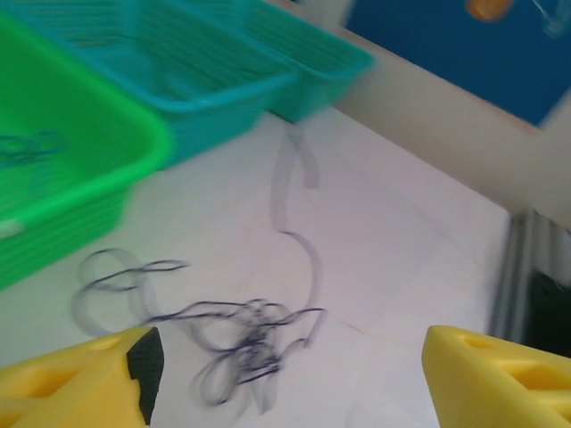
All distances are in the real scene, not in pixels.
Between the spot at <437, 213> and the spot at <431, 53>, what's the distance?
approx. 31.8 centimeters

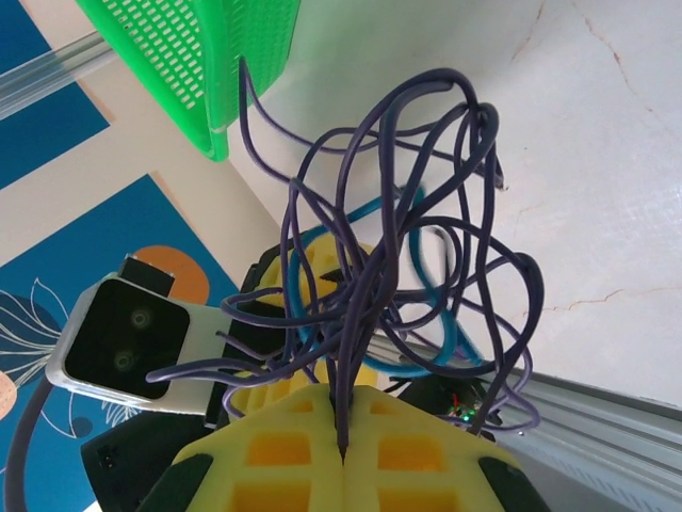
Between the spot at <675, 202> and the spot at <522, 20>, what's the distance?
approx. 9.6 centimeters

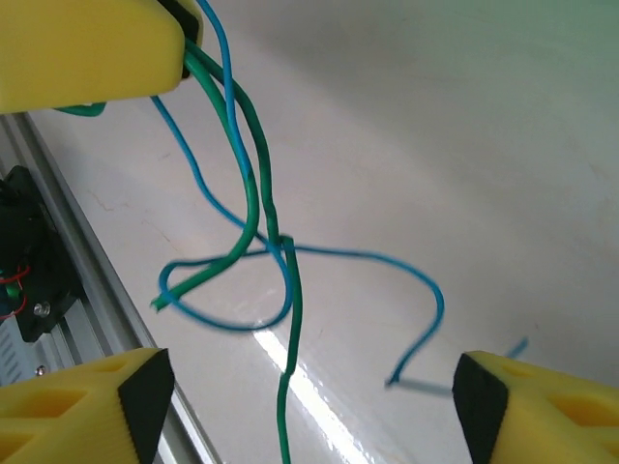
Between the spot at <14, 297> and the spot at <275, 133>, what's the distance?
approx. 27.9 centimeters

